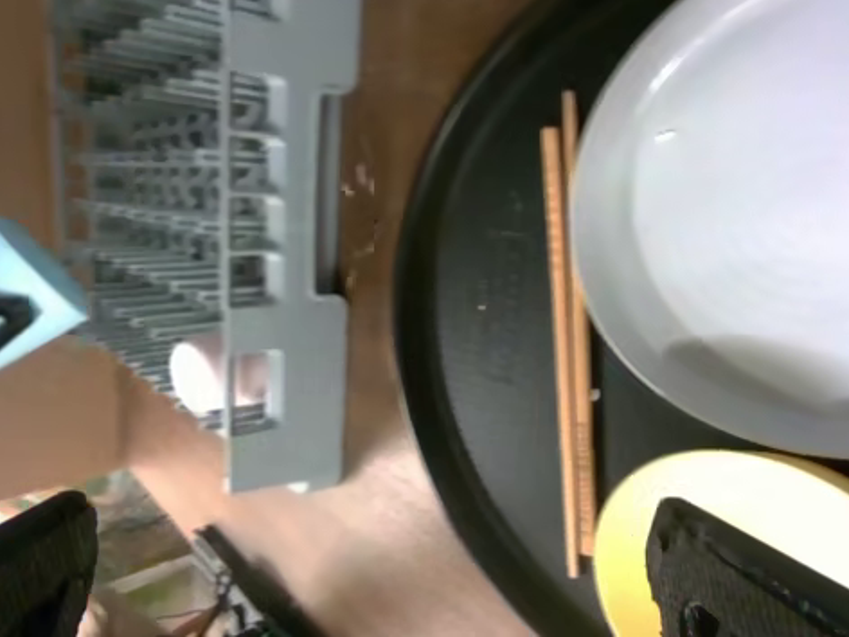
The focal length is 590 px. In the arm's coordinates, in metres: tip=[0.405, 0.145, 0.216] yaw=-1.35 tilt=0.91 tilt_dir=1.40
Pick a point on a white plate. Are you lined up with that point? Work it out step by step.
White plate: pixel (763, 188)
Going straight down, the gripper lands at: (782, 358)
Error right in the picture ≈ -0.011 m
Error up in the picture ≈ 0.068 m
Picture right, in the arm's axes = (cos(yaw), sin(yaw)) = (cos(-1.35), sin(-1.35)) = (0.219, -0.976)
Picture up, in the arm's axes = (-sin(yaw), cos(yaw)) = (0.976, 0.219)
Move = error right × picture right + error up × picture up = -0.011 × (0.219, -0.976) + 0.068 × (0.976, 0.219) = (0.064, 0.026) m
Goal = tip + move = (0.405, 0.145) + (0.064, 0.026) = (0.469, 0.171) m
Distance to move = √(0.064² + 0.026²) = 0.069 m
Lined up (within 0.02 m)? 0.069 ≥ 0.02, so no
